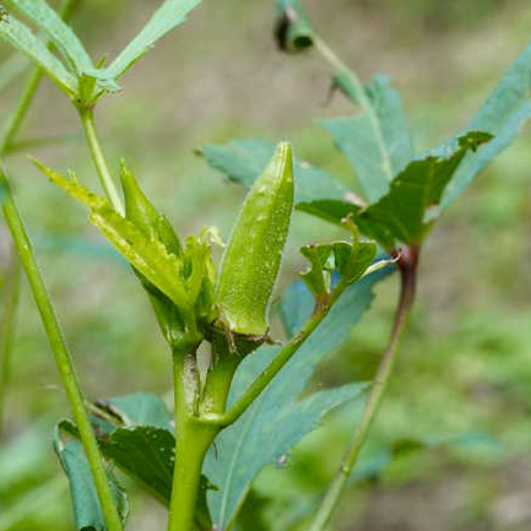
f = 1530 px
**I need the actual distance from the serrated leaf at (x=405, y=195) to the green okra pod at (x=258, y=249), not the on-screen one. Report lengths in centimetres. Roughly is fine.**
14 cm

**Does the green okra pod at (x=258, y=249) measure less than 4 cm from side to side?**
Yep

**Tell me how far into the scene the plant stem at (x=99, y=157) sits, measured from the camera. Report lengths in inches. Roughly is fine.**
23 in

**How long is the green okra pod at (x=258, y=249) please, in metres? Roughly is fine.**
0.07 m

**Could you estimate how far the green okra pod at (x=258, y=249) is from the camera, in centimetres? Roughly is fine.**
57 cm

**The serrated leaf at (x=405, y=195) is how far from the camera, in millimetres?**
682 mm

